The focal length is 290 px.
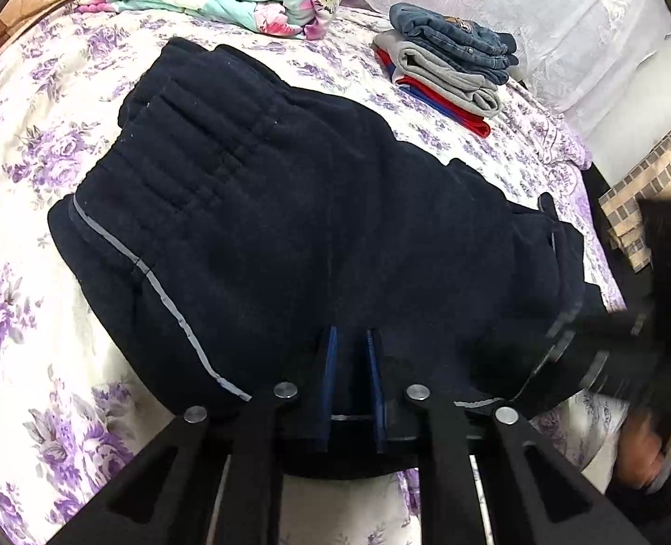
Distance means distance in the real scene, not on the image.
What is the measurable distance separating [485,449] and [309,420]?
1.83 inches

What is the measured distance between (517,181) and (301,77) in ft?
1.29

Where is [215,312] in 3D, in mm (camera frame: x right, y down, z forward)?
(-40, 13, 89)

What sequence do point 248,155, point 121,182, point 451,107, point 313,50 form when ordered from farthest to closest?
point 451,107 → point 313,50 → point 248,155 → point 121,182

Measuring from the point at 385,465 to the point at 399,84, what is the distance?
1.525ft

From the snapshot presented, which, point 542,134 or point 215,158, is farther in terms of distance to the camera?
point 542,134

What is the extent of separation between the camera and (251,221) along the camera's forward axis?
0.321 ft

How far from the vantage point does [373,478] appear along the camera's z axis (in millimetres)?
97

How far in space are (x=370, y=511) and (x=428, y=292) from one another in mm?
108

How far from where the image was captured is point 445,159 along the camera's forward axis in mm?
296

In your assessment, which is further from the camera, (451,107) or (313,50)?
(451,107)

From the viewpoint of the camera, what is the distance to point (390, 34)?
361mm

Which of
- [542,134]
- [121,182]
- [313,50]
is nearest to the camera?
[121,182]

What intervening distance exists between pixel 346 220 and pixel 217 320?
2.61 inches

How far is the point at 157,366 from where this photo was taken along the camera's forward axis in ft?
0.26

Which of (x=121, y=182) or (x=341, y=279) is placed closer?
(x=121, y=182)

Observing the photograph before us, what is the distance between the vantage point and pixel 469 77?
355mm

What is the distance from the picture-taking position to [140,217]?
81 millimetres

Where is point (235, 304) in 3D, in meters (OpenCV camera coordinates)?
(-0.034, 0.011, 0.094)

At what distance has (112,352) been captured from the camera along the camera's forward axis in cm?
8.0

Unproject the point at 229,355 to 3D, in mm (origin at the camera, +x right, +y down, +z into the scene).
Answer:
(-35, 28, 89)

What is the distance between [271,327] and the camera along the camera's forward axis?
3.91 inches

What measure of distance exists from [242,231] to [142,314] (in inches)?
1.79
